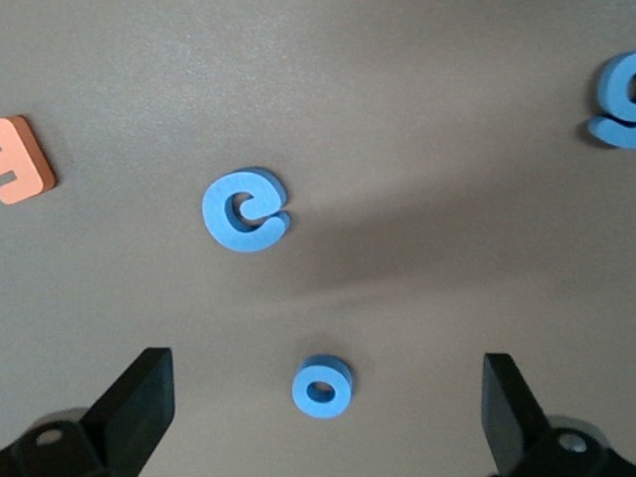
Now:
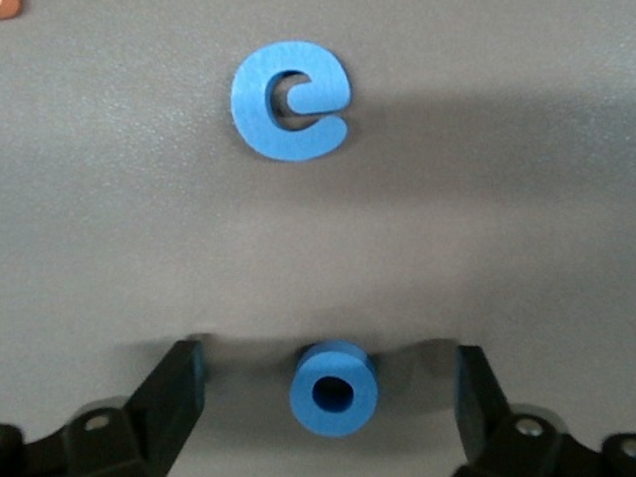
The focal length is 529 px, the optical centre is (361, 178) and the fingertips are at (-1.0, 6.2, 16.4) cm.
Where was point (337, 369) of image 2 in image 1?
[321, 376]
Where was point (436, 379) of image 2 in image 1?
[393, 370]
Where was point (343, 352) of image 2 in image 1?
[323, 365]
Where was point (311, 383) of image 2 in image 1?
[305, 386]
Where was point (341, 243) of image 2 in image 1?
[302, 298]
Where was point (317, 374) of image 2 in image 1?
[307, 380]
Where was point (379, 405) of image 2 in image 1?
[354, 394]
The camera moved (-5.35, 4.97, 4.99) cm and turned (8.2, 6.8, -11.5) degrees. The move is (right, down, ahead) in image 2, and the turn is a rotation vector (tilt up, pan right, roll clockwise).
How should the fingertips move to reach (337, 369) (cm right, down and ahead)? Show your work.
Match in image 1: (321, 376)
Lens distortion: small
Without the rotation = (321, 376) rotated by (-8.2, -6.8, 11.5) degrees = (202, 453)
Disparity in x = 202 - 337 = -135 px
Pixels from centre = 202 - 361 = -159 px
Depth = (focal length * move right - pixels from centre * move ahead) / disparity = (529 * (-5.35) - (-159) * 4.99) / (-135) = (-2830.15 - (-793.41)) / (-135) = -2036.74 / (-135) = 15.1 cm
Right of the camera = (x - centre x) * depth / focal length = (337 - 361) * 15.1 / 529 = -0.7 cm
Down from the camera = (y - centre y) * depth / focal length = (369 - 178) * 15.1 / 529 = 5.5 cm
Offset = (right, down, depth) - fingertips = (-0.7, 5.5, 15.1) - (-1.0, 6.2, 16.4) = (0.3, -0.7, -1.3) cm
Between the fingers? yes
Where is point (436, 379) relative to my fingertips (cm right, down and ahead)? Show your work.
Match in image 1: (393, 370)
Lens distortion: small
Without the rotation = (393, 370) rotated by (-8.2, -6.8, 11.5) degrees = (281, 458)
Disparity in x = 281 - 436 = -155 px
Pixels from centre = 281 - 361 = -80 px
Depth = (focal length * move right - pixels from centre * move ahead) / disparity = (529 * (-5.35) - (-80) * 4.99) / (-155) = (-2830.15 - (-399.2)) / (-155) = -2430.95 / (-155) = 15.7 cm
Right of the camera = (x - centre x) * depth / focal length = (436 - 361) * 15.7 / 529 = 2.2 cm
Down from the camera = (y - centre y) * depth / focal length = (379 - 178) * 15.7 / 529 = 6.0 cm
Offset = (right, down, depth) - fingertips = (2.2, 6.0, 15.7) - (-1.0, 6.2, 16.4) = (3.2, -0.2, -0.7) cm
Between the fingers? maybe
